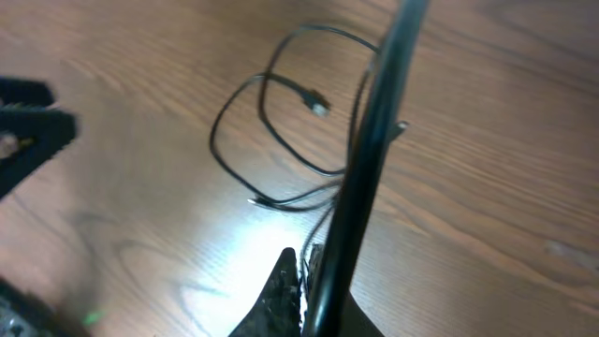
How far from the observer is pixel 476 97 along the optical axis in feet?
1.046

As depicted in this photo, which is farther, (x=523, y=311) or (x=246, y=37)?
(x=246, y=37)

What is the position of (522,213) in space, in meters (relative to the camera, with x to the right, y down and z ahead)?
(0.232, 0.048, 0.309)

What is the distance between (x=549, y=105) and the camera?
301mm

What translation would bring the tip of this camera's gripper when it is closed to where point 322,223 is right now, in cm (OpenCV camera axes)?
(3.1, 3.2, 27.1)

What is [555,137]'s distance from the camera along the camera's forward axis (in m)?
0.301

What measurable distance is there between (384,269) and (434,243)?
63mm

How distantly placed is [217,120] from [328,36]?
0.174 metres

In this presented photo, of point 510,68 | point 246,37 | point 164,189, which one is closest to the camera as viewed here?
point 510,68

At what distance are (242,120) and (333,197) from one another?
151 mm

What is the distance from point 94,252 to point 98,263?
1.9 centimetres

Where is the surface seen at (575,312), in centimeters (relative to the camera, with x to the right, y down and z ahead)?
(27.6, 14.4, 29.9)

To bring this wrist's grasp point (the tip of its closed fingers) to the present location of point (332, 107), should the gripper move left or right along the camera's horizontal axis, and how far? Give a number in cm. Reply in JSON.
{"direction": "right", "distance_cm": 4.3}

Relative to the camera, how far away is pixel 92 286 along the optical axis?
466 mm

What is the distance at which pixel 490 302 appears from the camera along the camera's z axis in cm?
31.9

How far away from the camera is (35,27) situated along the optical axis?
48.4 centimetres

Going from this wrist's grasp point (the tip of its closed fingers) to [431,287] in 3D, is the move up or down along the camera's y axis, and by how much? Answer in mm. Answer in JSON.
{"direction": "down", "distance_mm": 99}

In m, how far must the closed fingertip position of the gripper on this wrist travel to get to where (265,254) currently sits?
0.303

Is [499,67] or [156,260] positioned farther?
[156,260]

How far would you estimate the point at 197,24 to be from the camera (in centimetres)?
40.5

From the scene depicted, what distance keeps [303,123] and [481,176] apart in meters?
0.203

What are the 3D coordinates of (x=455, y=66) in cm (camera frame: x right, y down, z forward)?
(17.0, -10.8, 32.4)

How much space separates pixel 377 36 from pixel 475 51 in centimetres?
10.4

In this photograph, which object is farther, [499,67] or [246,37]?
[246,37]

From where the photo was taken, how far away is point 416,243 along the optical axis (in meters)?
0.338

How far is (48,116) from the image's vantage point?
0.476ft

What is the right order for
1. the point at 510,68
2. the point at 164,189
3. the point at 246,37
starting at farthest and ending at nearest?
the point at 164,189 → the point at 246,37 → the point at 510,68
